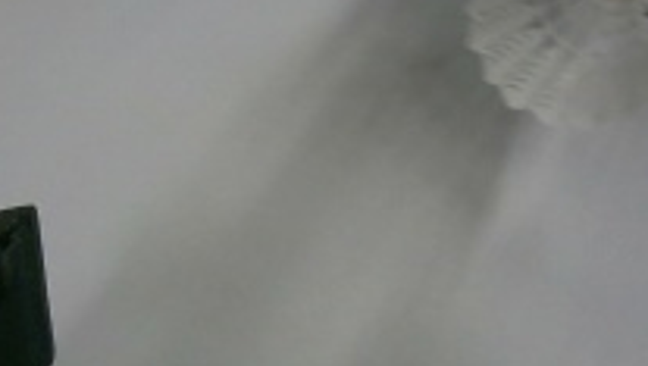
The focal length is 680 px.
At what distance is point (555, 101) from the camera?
22.8 cm

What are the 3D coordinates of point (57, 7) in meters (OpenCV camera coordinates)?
(-0.125, -0.082, 0.320)

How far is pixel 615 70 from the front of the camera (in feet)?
0.73

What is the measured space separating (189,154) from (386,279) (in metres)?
0.10

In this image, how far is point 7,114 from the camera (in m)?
0.29

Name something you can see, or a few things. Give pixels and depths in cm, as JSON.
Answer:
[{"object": "shuttlecock", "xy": [577, 20], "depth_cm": 22.3}]

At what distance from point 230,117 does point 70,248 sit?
85 mm

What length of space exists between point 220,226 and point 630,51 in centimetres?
15.6

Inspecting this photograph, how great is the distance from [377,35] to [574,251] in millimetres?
133

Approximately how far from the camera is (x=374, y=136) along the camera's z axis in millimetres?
290

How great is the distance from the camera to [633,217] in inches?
10.79

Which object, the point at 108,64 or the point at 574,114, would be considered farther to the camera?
the point at 108,64

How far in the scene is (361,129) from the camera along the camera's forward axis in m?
0.29

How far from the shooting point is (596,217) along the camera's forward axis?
27.3cm

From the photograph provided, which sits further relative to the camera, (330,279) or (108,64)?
(108,64)

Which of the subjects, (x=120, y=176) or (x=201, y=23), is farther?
(x=201, y=23)

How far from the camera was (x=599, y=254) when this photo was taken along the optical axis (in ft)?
0.87

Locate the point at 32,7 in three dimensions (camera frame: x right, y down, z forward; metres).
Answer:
(-0.136, -0.082, 0.319)
